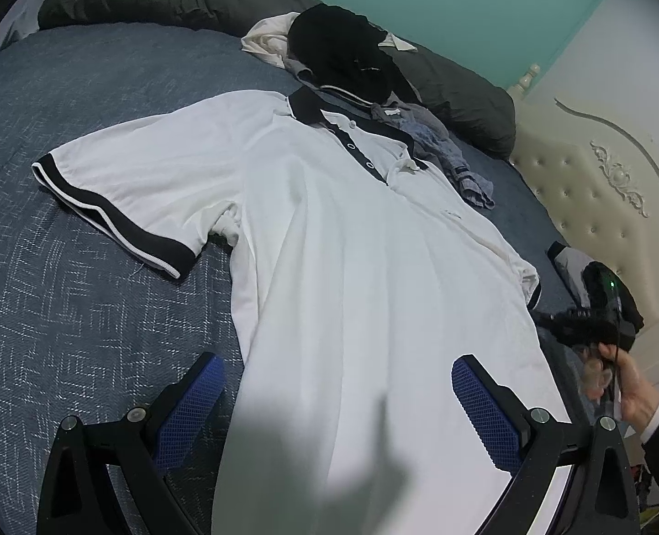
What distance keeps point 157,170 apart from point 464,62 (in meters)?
1.372

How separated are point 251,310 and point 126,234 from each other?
9.3 cm

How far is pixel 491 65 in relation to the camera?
932mm

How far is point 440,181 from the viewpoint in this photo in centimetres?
45.2

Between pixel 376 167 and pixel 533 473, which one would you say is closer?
pixel 533 473

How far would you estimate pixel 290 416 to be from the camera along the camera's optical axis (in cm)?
13.7

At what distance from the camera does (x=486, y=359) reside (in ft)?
0.783

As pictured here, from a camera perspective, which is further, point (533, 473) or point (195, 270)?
point (195, 270)

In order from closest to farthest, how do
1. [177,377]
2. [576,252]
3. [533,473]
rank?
[533,473] < [177,377] < [576,252]

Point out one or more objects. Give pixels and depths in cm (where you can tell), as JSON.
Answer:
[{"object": "blue-covered bed", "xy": [62, 303]}, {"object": "black collar", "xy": [306, 105], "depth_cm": 36.5}, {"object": "white polo shirt", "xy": [359, 270], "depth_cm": 22.5}]

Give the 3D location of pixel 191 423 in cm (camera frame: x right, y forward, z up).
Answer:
(-4.6, 7.5, -5.1)

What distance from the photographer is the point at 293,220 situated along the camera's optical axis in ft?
0.716

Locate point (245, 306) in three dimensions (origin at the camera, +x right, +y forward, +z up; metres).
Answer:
(-0.052, 0.167, -0.024)

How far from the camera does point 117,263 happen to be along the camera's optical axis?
136mm

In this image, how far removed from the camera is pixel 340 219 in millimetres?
250

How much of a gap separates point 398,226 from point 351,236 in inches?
2.86

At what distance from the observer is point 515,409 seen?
0.211 feet

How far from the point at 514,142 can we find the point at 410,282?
3.801 feet
